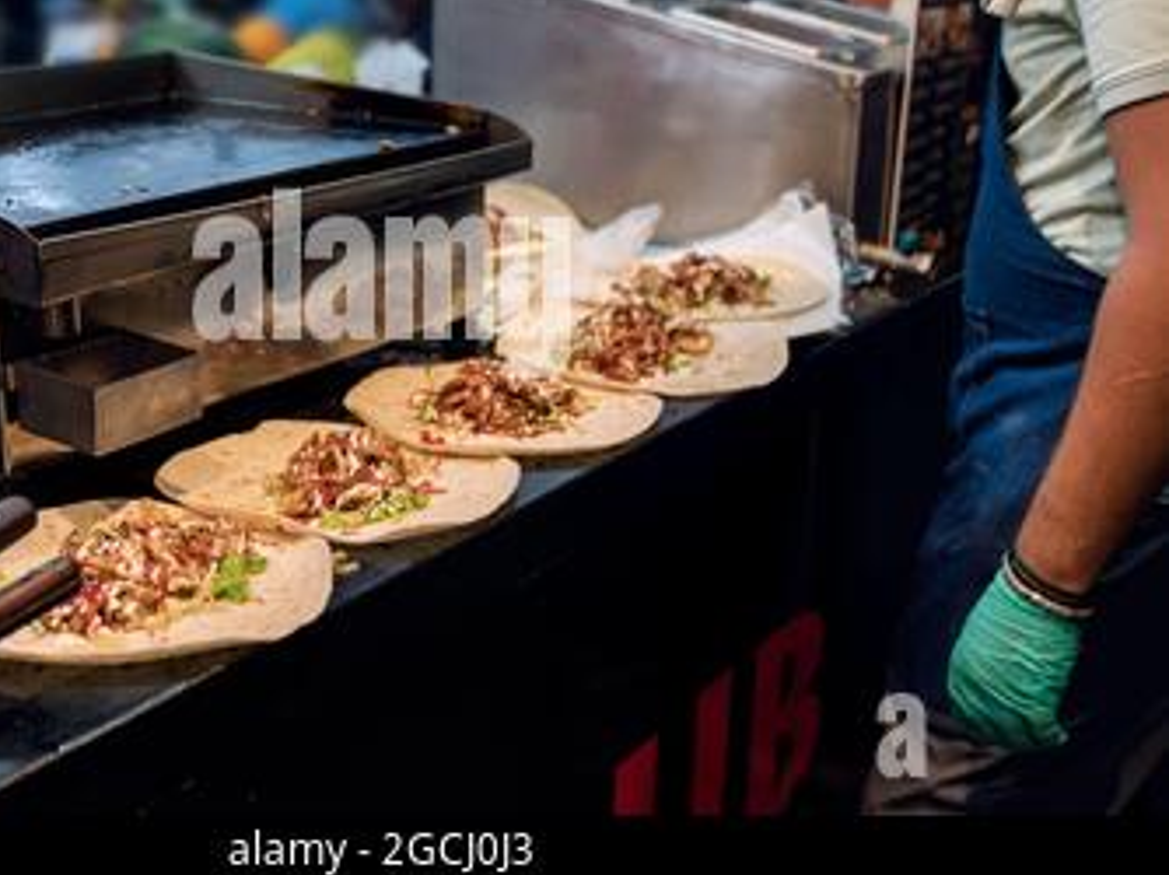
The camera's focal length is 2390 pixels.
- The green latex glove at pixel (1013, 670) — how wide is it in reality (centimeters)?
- 9.2 cm.
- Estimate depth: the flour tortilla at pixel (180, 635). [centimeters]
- 156.5 cm.
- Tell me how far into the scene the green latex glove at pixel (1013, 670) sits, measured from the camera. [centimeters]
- 178.4 cm.
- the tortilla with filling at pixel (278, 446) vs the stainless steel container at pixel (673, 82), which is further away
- The stainless steel container.
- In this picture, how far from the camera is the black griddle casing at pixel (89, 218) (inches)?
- 65.3 in.
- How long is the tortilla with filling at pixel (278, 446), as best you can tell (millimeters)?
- 266 mm.
